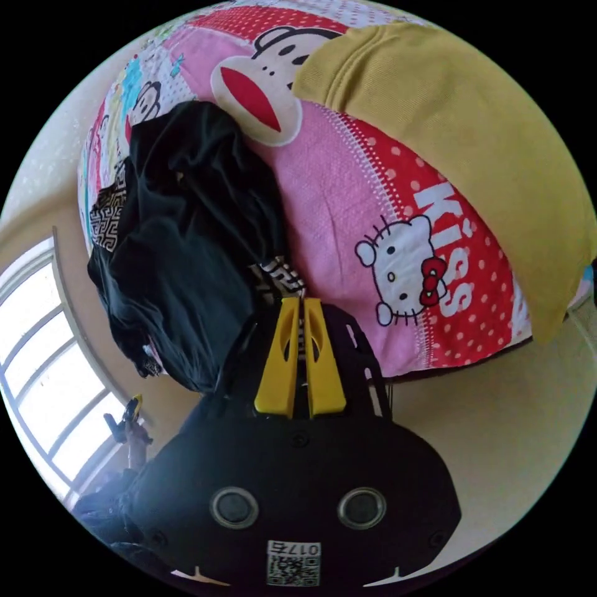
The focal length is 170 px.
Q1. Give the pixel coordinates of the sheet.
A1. (348, 205)

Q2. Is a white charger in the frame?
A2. no

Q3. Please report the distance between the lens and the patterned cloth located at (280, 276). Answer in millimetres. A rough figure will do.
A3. 176 millimetres

